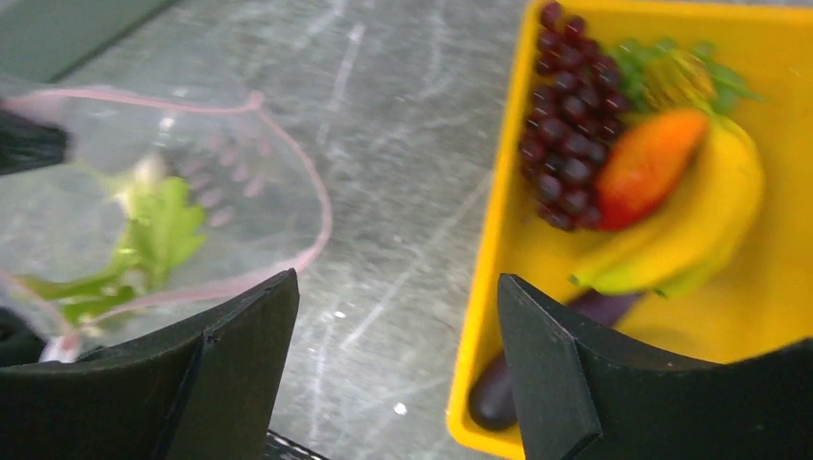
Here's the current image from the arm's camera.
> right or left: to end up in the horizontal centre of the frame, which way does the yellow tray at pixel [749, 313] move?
left
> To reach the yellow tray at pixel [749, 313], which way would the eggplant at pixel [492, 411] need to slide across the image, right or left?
right
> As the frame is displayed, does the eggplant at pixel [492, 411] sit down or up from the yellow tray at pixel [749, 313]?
down
